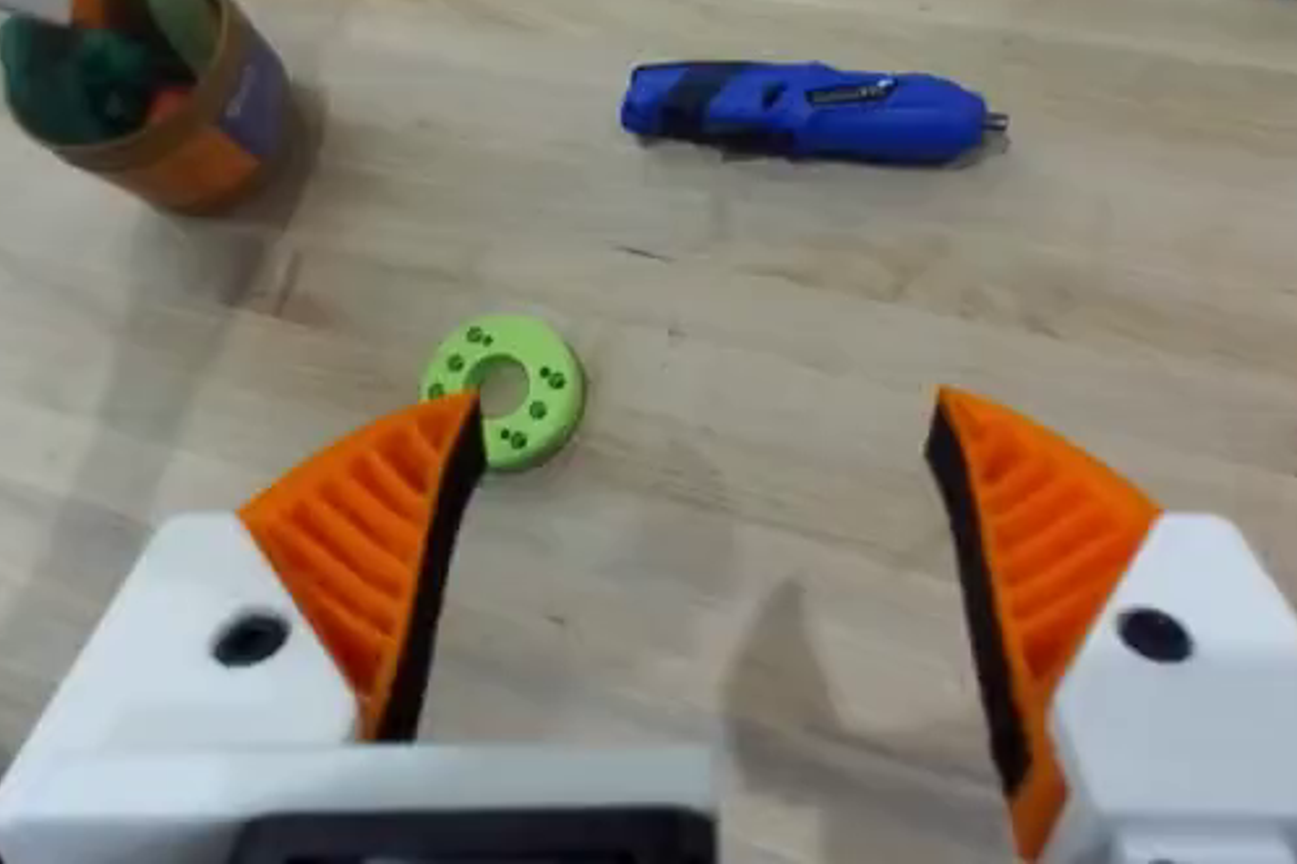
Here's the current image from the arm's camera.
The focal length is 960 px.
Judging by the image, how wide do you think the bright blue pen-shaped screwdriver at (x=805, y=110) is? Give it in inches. Somewhere near 2.0 inches.
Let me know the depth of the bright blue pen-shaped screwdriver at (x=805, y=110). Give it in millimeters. I'd estimate 529 millimeters.
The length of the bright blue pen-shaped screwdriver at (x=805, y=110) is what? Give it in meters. I make the bright blue pen-shaped screwdriver at (x=805, y=110) about 0.216 meters.
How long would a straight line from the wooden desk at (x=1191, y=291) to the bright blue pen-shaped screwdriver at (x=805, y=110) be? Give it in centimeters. My estimate is 22.7 centimeters.
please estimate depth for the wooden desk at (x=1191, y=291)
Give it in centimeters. Approximately 50.4 centimeters.
